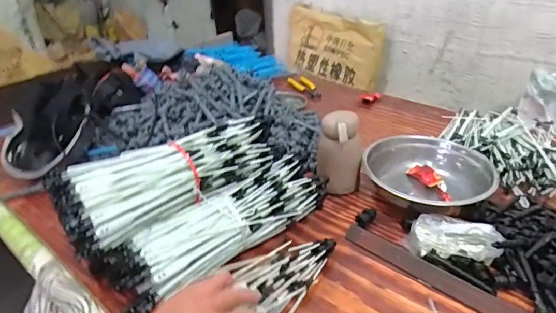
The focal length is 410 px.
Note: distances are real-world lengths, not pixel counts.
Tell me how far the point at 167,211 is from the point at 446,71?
181.7 centimetres

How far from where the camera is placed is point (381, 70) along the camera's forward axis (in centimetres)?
217.5

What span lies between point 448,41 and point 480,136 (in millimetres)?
1234

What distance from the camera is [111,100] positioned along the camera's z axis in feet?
3.521

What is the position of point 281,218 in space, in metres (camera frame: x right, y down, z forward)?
(0.005, 0.095, 0.619)

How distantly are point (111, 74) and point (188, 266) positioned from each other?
732 mm

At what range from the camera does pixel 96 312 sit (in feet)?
1.876

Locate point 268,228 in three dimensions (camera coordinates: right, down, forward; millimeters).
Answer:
(-14, 108, 609)

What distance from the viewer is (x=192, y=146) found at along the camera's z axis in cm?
58.6

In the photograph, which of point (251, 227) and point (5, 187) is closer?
point (251, 227)

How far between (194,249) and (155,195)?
0.088 meters

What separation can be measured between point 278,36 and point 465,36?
1.210 meters

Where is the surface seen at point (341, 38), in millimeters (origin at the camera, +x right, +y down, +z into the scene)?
(335, -617, 2130)

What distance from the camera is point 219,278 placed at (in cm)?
47.7

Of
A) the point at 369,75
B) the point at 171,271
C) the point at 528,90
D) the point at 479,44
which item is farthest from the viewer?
the point at 369,75

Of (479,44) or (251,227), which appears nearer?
(251,227)

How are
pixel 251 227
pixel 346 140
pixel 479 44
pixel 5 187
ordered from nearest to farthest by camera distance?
pixel 251 227 → pixel 346 140 → pixel 5 187 → pixel 479 44

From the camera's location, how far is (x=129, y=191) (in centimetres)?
51.4

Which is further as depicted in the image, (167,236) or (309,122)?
(309,122)

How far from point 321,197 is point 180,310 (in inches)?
13.31

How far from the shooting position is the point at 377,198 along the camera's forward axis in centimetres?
76.2

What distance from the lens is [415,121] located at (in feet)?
3.600

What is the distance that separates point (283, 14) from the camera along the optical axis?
8.645ft
